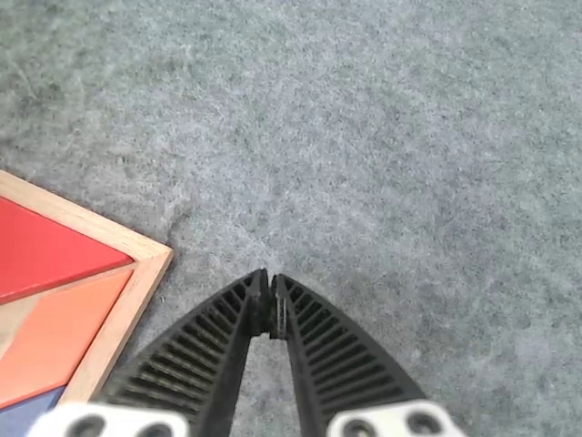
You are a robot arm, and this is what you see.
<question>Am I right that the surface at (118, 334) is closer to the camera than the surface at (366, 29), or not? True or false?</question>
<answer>True</answer>
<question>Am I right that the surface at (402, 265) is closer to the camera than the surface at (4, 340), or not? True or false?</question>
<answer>False</answer>
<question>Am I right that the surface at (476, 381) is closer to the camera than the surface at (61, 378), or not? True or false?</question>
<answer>False</answer>
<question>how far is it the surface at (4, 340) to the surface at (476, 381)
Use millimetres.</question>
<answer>199</answer>
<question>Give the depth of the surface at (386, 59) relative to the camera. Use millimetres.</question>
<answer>241</answer>
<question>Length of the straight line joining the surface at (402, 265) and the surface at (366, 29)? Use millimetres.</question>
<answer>143</answer>
